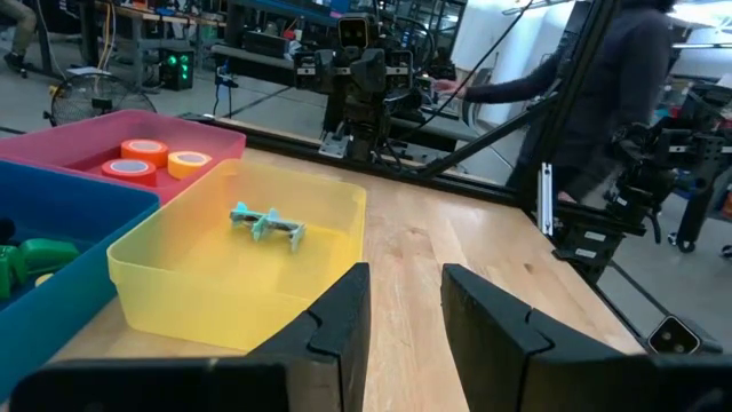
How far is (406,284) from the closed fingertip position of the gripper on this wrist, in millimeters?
325

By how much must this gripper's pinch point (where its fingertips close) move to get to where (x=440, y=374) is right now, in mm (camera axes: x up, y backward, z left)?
(-120, -202, -51)

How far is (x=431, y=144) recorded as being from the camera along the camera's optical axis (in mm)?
1065

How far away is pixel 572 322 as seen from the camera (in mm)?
430

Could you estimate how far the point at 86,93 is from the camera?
2273 millimetres

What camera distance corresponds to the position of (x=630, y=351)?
0.400m

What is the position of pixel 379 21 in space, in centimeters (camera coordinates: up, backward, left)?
(30.3, -59.1, -1.6)

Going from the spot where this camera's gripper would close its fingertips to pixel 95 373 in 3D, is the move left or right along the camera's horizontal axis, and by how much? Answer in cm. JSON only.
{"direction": "left", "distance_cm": 3.7}

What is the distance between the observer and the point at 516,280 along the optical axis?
49.0 centimetres

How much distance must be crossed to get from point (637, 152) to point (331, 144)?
2.000 ft

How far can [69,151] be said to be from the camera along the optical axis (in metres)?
0.462

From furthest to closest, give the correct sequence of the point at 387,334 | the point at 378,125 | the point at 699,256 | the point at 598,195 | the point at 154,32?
the point at 154,32
the point at 699,256
the point at 598,195
the point at 378,125
the point at 387,334

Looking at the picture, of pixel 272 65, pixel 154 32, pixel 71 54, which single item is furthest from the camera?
pixel 154 32

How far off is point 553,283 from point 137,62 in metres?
4.577

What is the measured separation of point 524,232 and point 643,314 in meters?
2.126

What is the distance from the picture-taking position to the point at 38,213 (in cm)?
35.2

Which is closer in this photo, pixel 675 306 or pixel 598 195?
pixel 598 195

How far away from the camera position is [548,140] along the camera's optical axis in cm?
71.8

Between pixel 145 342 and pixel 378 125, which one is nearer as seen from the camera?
pixel 145 342

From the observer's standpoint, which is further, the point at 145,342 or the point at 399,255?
the point at 399,255

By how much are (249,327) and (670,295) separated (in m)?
3.066

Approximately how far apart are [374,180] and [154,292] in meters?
0.506

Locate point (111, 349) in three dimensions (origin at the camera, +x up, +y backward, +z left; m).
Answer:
(-0.100, -0.264, 0.186)

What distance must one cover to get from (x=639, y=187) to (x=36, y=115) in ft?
12.661

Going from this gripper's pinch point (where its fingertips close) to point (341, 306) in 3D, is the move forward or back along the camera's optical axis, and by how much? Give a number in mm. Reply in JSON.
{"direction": "back", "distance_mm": 32}

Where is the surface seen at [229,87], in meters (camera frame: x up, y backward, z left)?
(0.372, -1.118, 0.423)

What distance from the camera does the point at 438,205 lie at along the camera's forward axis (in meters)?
0.679
